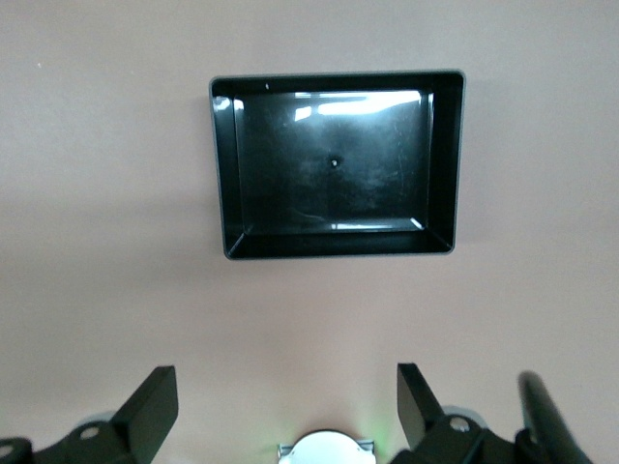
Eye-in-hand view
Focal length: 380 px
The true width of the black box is 33.6 cm.
